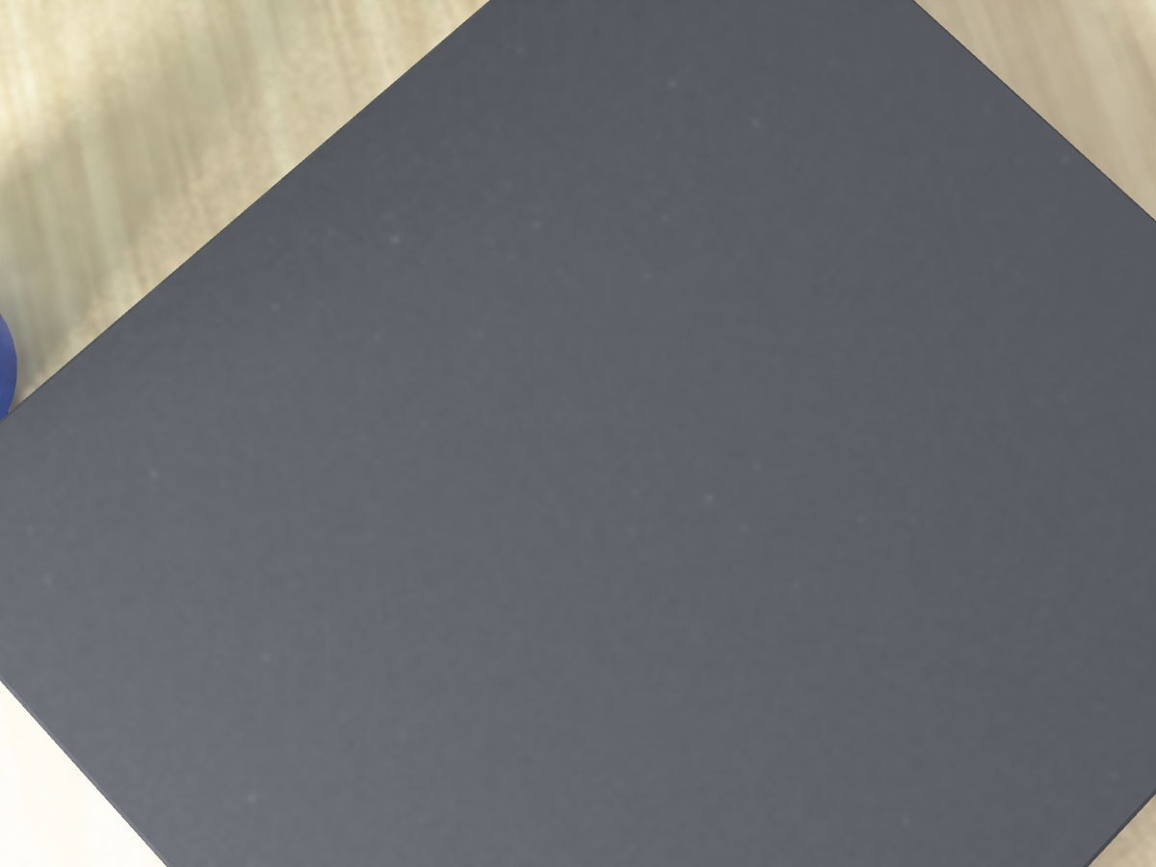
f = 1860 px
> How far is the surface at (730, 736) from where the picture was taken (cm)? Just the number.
32.6
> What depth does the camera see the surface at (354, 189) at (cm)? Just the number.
35.0
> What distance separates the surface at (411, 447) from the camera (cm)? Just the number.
33.7
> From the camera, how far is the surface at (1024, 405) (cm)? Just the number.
34.3
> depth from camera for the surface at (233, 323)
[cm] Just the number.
34.2
